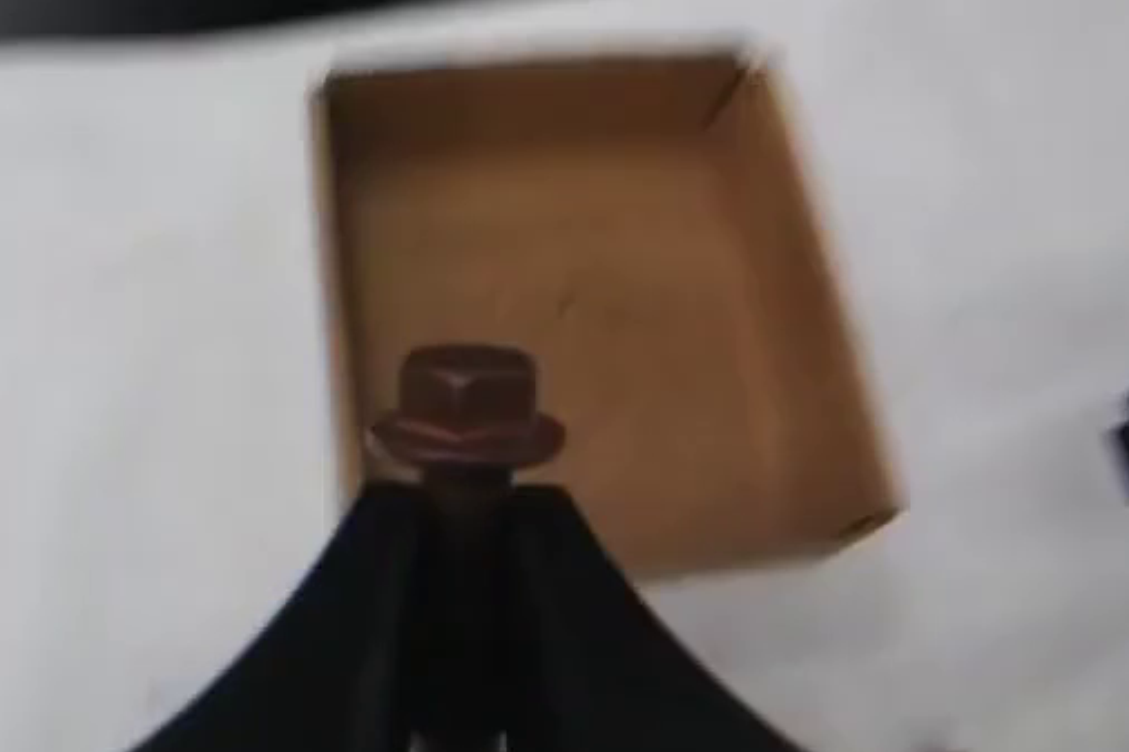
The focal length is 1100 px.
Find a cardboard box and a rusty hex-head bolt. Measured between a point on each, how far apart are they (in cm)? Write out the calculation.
Cardboard box: at (603, 217), depth ≈ 34.6 cm
Rusty hex-head bolt: at (462, 413), depth ≈ 10.2 cm
Difference in the image plane ≈ 5.6 cm
Depth difference = 34.6 - 10.2 = 24.4 cm
Distance = √(difference in the image plane² + depth difference²) = √(5.6² + 24.4²) = 25.0 cm
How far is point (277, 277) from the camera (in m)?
0.33
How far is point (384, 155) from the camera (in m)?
0.34
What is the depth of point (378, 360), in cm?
31.8
